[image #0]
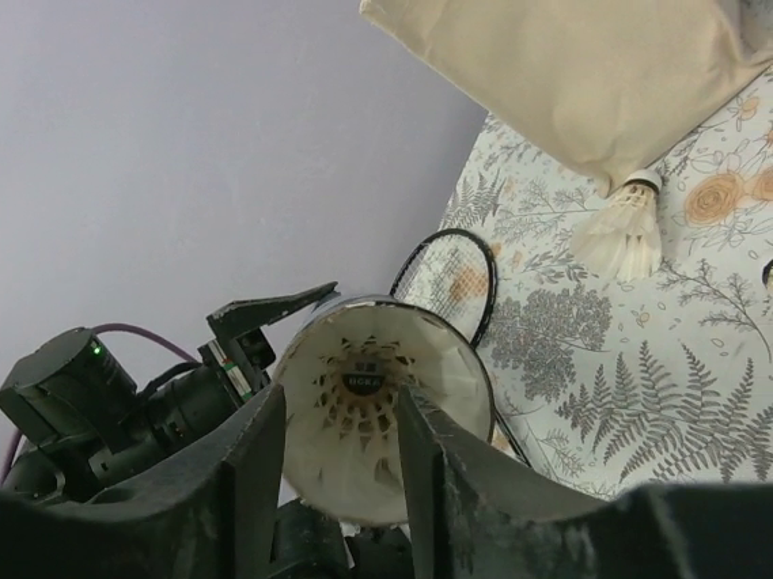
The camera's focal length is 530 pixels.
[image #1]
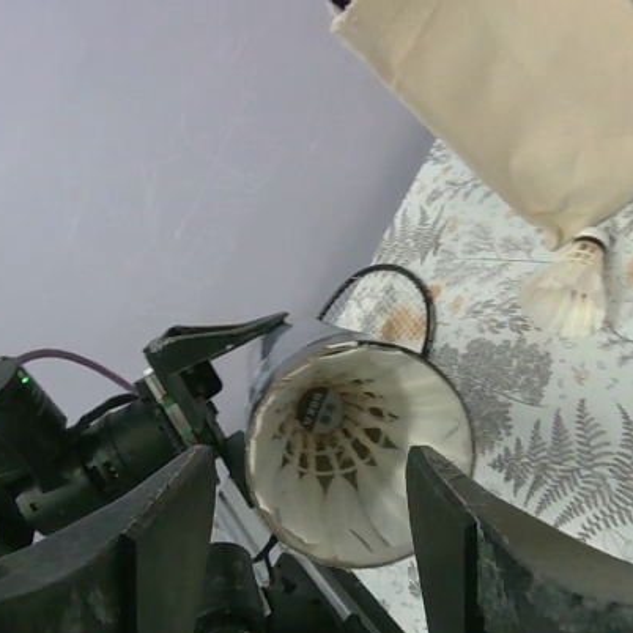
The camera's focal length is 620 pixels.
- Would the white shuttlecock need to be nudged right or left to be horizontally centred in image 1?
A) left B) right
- A
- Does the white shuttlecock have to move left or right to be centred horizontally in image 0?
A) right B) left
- B
